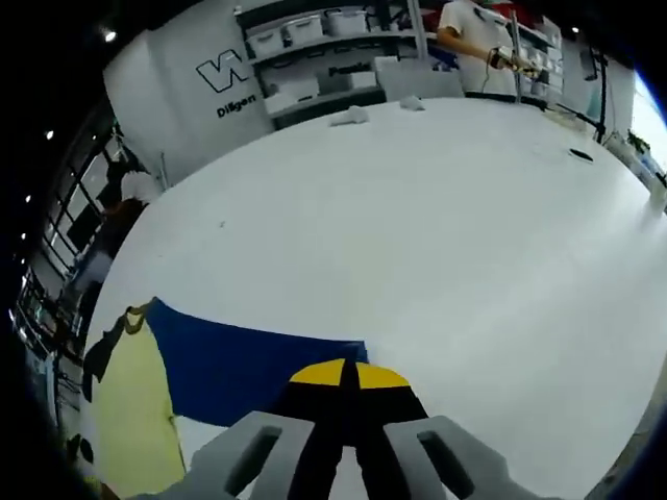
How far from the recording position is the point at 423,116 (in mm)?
551

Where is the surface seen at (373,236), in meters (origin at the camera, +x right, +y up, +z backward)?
(0.034, 0.030, -0.263)

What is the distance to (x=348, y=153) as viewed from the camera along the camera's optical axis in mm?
436

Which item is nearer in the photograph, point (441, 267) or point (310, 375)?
point (310, 375)

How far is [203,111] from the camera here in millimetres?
1588

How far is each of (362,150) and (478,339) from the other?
0.420m

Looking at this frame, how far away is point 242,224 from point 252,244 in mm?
71

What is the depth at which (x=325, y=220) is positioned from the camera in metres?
0.302

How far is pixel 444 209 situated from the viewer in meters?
0.268

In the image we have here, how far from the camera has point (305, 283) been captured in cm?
24.1

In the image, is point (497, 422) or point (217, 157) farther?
point (217, 157)

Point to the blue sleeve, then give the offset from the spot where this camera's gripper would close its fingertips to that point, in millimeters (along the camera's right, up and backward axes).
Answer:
(245,359), offset (-109, -40, -55)

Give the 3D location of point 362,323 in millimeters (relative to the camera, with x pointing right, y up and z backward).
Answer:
(15, -57, -199)

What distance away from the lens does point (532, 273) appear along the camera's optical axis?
180 mm

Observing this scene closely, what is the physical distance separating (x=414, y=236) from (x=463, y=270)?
0.071 m

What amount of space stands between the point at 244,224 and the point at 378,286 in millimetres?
262

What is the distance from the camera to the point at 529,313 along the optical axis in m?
0.157

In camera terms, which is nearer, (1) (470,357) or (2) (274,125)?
(1) (470,357)
